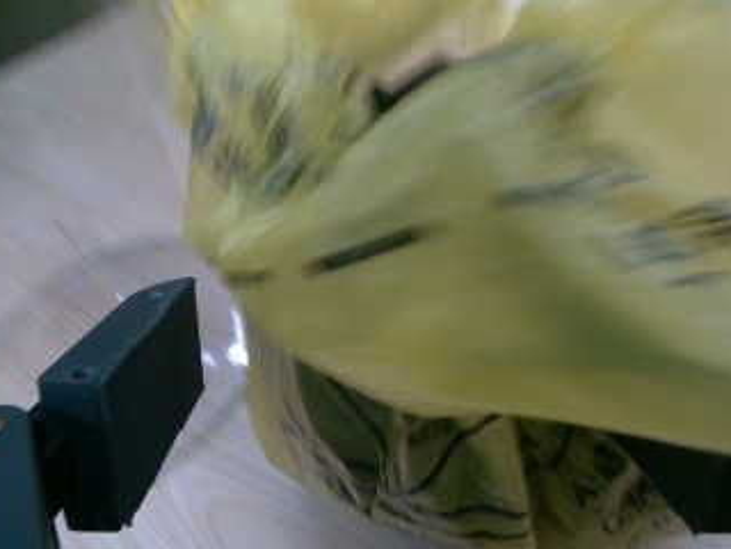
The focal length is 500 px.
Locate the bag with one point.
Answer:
(549, 275)

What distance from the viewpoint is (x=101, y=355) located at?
0.068m

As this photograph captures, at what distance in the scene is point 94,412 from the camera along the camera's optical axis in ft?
0.205

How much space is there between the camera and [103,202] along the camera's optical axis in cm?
31.5

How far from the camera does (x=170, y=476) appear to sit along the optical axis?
0.615 feet

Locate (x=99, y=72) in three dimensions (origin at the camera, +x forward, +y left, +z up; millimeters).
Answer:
(457, 252, 191)

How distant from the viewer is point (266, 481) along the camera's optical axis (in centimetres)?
18.2

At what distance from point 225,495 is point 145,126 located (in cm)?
29.7

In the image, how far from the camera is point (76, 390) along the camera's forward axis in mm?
62

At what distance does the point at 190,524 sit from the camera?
175 millimetres

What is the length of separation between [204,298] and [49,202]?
16.6 centimetres

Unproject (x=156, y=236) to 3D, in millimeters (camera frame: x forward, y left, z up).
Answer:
(283, 122, 22)

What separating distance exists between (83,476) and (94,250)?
9.97 inches

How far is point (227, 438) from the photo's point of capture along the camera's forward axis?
19.5cm
